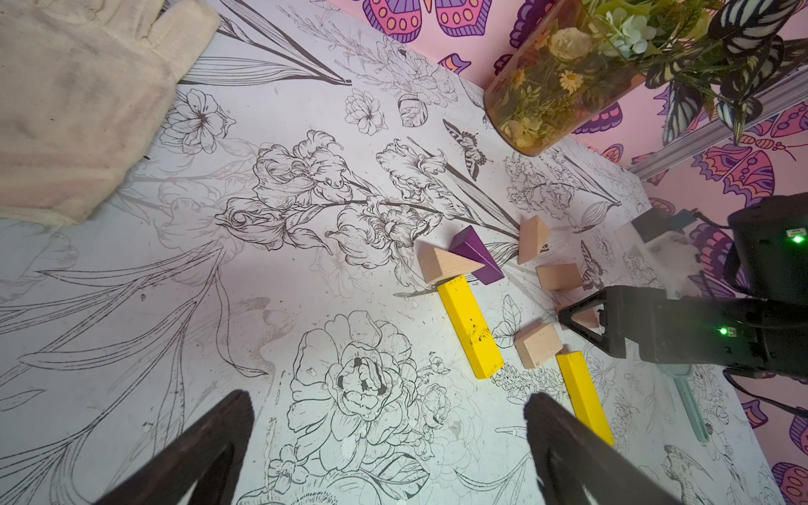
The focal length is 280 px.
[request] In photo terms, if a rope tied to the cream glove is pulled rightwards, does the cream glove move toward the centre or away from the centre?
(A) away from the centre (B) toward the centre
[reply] (B) toward the centre
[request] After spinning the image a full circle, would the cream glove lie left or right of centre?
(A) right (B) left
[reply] (B) left
